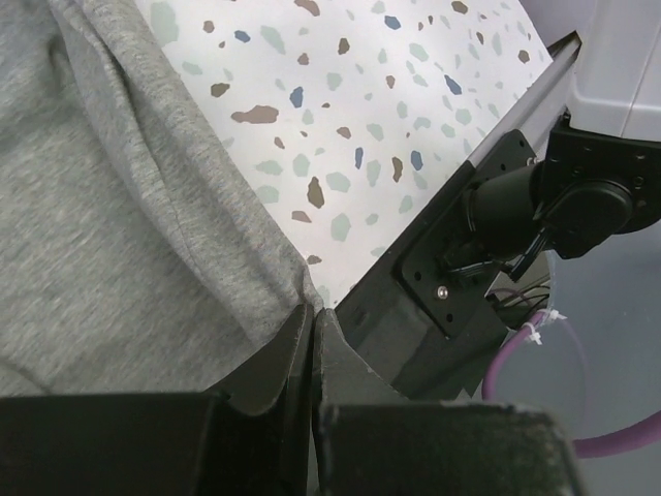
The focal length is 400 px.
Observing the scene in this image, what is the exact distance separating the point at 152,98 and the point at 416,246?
0.188m

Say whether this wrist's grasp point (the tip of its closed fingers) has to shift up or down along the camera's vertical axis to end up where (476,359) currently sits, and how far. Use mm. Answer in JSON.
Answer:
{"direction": "down", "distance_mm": 57}

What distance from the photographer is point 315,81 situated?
276 millimetres

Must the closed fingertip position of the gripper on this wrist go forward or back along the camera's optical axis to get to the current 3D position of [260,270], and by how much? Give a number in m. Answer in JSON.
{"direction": "forward", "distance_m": 0.019}

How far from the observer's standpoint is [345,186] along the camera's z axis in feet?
0.902

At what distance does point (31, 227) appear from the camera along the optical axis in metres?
0.177

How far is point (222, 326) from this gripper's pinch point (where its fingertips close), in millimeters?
73

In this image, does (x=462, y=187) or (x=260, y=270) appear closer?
(x=260, y=270)

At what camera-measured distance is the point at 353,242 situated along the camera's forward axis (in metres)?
0.272

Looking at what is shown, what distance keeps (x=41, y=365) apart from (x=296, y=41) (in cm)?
23.9

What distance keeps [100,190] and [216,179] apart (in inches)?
2.67

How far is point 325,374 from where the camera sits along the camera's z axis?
0.086 m

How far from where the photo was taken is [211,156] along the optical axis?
16.5cm

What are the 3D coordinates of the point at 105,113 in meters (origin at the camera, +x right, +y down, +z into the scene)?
(-0.103, -0.061, 0.177)

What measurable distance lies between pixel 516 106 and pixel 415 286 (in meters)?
0.231

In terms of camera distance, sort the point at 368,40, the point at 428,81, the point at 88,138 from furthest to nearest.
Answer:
1. the point at 428,81
2. the point at 368,40
3. the point at 88,138

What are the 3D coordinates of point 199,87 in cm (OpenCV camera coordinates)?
(-8.0, -9.6, 23.4)

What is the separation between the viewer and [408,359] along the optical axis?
0.900 feet

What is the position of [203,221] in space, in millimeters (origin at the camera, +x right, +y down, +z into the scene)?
(-56, -13, 170)

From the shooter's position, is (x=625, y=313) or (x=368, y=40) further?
(x=625, y=313)

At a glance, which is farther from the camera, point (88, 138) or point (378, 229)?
point (378, 229)

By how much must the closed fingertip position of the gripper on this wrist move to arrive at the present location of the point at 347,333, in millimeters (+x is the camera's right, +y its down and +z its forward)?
(15, 28, 108)

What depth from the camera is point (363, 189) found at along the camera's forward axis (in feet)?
0.926

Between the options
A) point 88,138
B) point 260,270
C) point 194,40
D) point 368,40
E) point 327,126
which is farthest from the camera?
point 368,40

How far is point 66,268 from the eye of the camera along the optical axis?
0.182 m

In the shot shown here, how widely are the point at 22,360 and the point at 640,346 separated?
53.4 cm

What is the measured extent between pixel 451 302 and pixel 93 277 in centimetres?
22.5
